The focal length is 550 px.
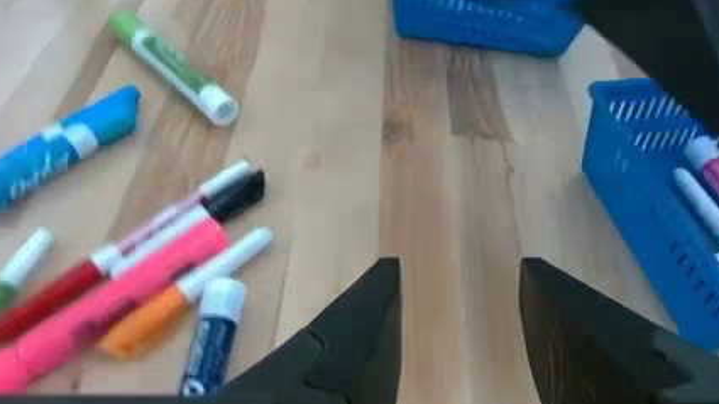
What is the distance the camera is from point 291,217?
11.58 inches

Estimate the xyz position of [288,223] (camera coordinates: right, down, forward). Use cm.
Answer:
(-3.6, 1.1, 29.1)

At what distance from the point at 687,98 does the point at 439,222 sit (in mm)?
146

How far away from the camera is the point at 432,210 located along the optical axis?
30.1 centimetres

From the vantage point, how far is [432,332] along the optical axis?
10.10 inches

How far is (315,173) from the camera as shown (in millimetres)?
314

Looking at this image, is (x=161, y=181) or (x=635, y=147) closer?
(x=635, y=147)

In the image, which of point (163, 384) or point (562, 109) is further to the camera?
point (562, 109)

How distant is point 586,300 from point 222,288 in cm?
19.1

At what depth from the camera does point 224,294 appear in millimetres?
245

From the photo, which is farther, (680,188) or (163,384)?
(680,188)

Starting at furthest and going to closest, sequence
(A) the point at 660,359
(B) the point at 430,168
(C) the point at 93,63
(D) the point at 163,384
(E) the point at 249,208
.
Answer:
(C) the point at 93,63, (B) the point at 430,168, (E) the point at 249,208, (D) the point at 163,384, (A) the point at 660,359

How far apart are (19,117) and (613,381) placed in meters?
0.352

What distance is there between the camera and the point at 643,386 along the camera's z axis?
59 millimetres

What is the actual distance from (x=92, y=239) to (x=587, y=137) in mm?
272

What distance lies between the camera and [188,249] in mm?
262

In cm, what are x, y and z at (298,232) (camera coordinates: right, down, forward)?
(-3.1, 1.5, 28.8)

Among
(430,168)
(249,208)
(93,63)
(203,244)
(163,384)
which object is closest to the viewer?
(163,384)

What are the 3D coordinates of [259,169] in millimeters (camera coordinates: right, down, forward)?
(-52, -17, 298)

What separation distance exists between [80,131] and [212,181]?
76mm

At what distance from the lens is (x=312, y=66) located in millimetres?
374

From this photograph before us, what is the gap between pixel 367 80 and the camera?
0.368m

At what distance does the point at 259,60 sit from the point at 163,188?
120mm
